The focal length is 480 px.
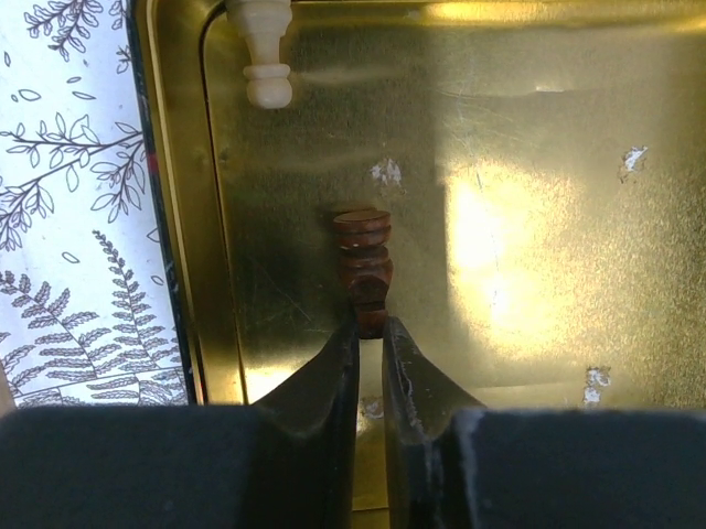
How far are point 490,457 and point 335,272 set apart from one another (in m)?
0.120

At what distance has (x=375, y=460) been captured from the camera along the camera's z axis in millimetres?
172

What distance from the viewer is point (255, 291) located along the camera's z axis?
15.1 cm

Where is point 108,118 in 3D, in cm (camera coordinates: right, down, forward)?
(-6.8, -4.1, 13.7)

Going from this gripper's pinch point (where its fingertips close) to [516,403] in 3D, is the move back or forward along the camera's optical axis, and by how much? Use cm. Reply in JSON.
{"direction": "forward", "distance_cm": 1.9}

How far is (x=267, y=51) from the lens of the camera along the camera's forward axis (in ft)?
0.397

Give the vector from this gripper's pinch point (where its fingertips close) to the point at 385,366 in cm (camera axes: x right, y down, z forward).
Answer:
(0.2, 0.6, -2.7)

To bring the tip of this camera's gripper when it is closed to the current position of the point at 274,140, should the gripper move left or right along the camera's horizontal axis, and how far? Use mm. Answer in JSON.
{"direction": "left", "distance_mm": 29}

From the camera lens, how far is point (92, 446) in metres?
0.033

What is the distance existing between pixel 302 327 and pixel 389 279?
0.116ft

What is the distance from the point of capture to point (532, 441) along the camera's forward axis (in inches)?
1.23

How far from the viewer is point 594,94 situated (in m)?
0.138

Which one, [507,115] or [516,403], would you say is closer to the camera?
[507,115]

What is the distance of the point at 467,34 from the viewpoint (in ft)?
0.434

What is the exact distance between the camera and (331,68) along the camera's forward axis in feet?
0.437

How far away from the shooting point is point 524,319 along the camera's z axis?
158 millimetres

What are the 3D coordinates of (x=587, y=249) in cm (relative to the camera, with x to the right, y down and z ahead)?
(7.7, -0.5, 15.2)

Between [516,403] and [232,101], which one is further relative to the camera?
[516,403]

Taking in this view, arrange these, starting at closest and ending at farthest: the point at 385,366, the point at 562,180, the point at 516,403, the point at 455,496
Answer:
the point at 455,496 → the point at 385,366 → the point at 562,180 → the point at 516,403

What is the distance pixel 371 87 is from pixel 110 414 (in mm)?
120

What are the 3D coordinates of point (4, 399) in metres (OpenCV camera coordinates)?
(-0.110, 0.043, 0.154)

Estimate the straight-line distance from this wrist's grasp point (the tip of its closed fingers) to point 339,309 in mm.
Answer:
13

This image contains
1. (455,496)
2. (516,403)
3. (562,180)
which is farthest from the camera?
(516,403)

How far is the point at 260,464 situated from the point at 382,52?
0.123 metres

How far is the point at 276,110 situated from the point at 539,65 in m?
0.077

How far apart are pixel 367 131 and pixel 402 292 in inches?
2.01

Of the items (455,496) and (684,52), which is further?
(684,52)
